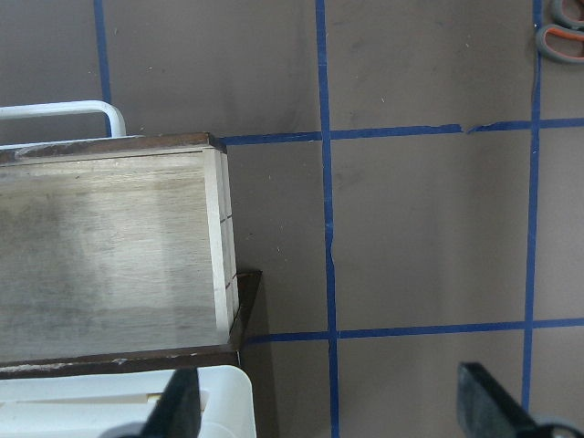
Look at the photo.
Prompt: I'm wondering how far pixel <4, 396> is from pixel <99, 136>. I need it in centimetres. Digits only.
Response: 29.5

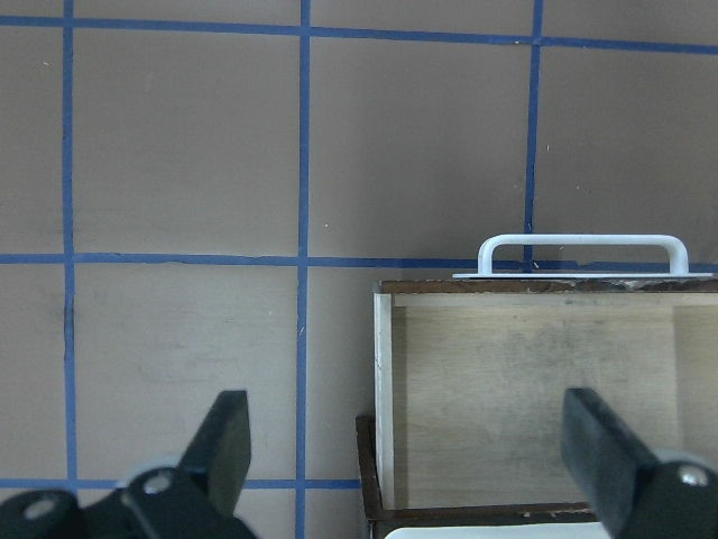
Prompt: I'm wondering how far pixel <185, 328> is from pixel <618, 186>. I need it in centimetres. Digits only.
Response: 48.5

